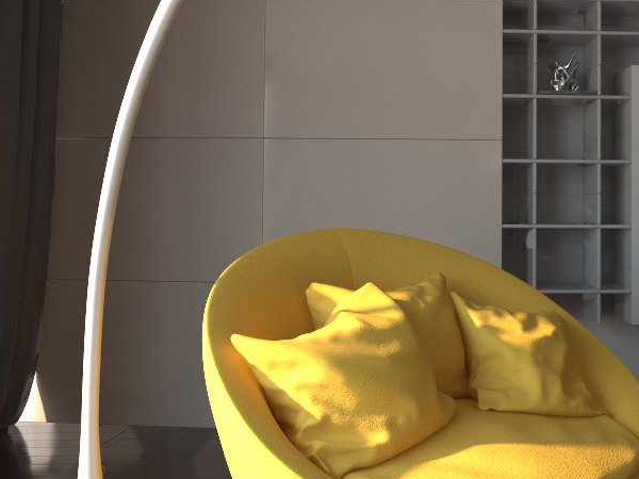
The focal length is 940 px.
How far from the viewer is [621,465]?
101 inches

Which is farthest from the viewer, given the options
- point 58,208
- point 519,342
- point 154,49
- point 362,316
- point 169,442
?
point 58,208

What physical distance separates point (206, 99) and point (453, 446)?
8.48ft

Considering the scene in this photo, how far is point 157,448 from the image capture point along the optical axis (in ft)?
14.3

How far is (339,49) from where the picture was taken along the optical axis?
4.53 meters

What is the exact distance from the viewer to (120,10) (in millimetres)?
4727

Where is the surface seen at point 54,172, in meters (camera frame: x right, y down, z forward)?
(-1.24, -0.32, 4.67)

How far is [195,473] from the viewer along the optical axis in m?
3.95

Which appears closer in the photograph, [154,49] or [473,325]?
[154,49]

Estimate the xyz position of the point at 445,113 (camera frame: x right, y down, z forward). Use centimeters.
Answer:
(61, -61, 450)

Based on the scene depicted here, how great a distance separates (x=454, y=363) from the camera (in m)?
3.00

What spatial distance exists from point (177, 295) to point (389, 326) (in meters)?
2.16

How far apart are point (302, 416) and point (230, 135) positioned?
7.73ft

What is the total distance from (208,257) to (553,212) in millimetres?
1779

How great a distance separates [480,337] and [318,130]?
72.5 inches

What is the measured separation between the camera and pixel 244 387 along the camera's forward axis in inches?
98.1

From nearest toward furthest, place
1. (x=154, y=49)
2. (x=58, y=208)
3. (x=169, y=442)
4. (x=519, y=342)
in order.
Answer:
(x=154, y=49) < (x=519, y=342) < (x=169, y=442) < (x=58, y=208)

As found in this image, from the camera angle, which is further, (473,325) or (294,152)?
(294,152)

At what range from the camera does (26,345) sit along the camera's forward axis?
4.58m

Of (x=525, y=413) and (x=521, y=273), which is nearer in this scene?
(x=525, y=413)

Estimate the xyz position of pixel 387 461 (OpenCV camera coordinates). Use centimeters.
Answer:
(18, 58, 251)

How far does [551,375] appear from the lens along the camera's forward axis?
9.56ft

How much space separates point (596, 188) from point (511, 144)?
1.85 ft
